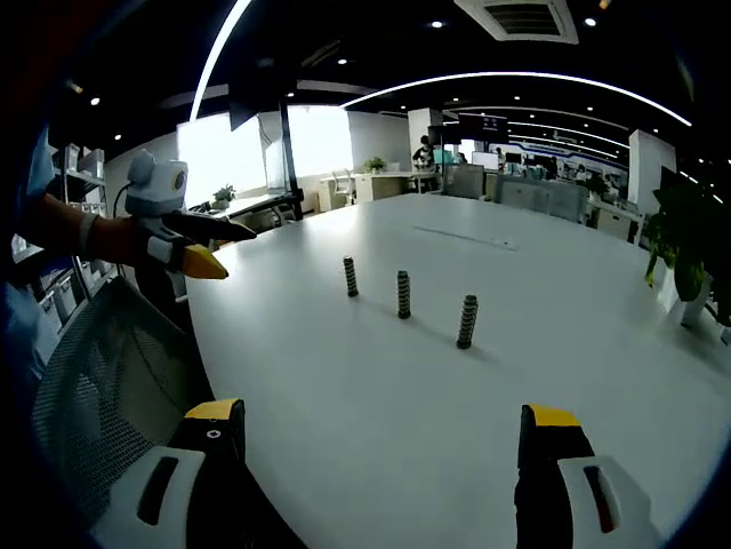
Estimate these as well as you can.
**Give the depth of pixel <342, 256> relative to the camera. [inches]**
about 20 in

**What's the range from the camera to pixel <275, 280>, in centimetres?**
about 42 cm

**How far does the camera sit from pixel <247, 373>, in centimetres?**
about 23 cm

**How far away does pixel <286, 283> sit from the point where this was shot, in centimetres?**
about 41 cm

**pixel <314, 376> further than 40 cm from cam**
no

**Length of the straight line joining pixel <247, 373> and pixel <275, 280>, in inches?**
about 9 in

